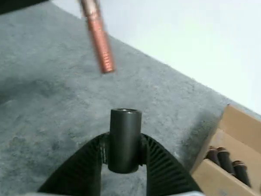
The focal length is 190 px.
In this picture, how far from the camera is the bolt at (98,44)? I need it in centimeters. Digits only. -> 9.8
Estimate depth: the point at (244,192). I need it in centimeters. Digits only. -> 19.0
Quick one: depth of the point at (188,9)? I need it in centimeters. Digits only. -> 41.5
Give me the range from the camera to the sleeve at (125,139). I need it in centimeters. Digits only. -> 11.4
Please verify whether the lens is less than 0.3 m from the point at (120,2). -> no
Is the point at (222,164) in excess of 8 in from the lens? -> yes
